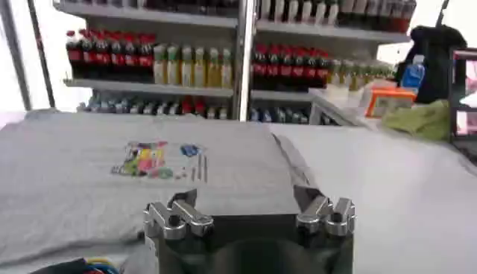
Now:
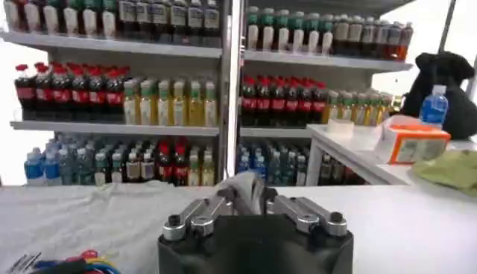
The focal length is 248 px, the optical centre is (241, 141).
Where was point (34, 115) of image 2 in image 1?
[82, 75]
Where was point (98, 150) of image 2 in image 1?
[132, 106]
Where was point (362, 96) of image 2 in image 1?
[363, 65]
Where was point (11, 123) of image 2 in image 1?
[64, 81]
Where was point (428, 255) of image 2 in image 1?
[358, 157]
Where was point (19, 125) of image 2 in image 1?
[70, 83]
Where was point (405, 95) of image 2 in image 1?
[398, 65]
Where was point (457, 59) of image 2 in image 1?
[450, 31]
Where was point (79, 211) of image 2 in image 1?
[147, 126]
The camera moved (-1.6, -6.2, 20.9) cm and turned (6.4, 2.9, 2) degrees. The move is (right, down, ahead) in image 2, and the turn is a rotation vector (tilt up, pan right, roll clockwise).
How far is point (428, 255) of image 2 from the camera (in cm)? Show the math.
Same point in image 1: (358, 157)
Lens distortion: small
Without the rotation = (358, 157) rotated by (-6.4, -2.9, -2) degrees = (345, 181)
Shift in x = 345 - 428 = -83 px
Pixels from centre = 345 - 241 = 104 px
Depth = (focal length * move right - pixels from centre * move ahead) / shift = (248 * (-1.6) - 104 * 20.9) / (-83) = (-396.8 - 2173.6) / (-83) = -2570.4 / (-83) = 31.0 cm
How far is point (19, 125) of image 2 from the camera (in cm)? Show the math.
Same point in image 1: (70, 83)
Lens distortion: small
Without the rotation = (70, 83) rotated by (-6.4, -2.9, -2) degrees = (53, 116)
Shift in x = 53 - 19 = 34 px
Pixels from centre = 53 - 241 = -188 px
Depth = (focal length * move right - pixels from centre * move ahead) / shift = (248 * (-1.6) - (-188) * 20.9) / 34 = (-396.8 - (-3929.2)) / 34 = 3532.4 / 34 = 103.9 cm
